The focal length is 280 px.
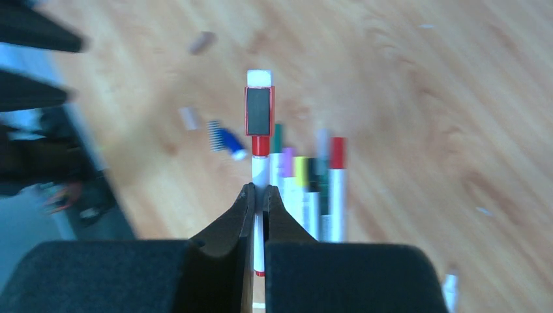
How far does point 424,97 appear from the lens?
0.244 meters

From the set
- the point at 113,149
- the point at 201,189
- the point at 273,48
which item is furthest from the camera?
the point at 113,149

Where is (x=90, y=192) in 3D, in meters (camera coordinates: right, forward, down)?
(-0.265, 0.404, 0.055)

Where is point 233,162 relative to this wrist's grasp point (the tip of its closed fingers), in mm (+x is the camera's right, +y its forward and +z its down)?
(-40, 170, -11)

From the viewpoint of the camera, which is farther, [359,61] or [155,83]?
[155,83]

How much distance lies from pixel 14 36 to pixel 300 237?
156 mm

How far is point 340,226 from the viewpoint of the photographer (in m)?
0.270

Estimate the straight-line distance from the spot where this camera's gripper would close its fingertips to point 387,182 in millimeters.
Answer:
155

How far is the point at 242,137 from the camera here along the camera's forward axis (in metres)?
0.314

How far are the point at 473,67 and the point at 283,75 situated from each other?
168 mm

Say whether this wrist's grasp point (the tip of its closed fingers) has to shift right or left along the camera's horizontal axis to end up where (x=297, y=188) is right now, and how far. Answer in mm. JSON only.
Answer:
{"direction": "right", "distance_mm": 30}

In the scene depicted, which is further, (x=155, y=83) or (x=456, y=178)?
(x=155, y=83)

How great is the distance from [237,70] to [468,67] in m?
0.221

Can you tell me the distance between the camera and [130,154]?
38.1 centimetres

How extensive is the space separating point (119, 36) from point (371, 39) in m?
0.334

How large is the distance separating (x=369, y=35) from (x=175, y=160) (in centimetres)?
26.0

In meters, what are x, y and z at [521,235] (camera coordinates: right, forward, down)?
(0.196, 0.220, 0.064)

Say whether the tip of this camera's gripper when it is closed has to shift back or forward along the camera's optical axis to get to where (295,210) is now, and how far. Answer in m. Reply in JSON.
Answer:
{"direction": "forward", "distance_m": 0.134}

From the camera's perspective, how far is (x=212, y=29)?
0.326 m

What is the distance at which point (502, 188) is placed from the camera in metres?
0.224

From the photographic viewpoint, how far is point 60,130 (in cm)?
42.4

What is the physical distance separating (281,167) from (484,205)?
0.178 meters

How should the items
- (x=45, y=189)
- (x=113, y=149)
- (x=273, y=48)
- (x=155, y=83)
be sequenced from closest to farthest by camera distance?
(x=273, y=48)
(x=155, y=83)
(x=113, y=149)
(x=45, y=189)

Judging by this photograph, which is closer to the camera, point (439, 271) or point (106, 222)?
point (439, 271)

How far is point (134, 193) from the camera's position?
0.380 metres

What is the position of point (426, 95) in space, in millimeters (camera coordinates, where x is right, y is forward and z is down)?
(133, 244, -52)

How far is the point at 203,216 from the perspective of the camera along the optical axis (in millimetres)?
336
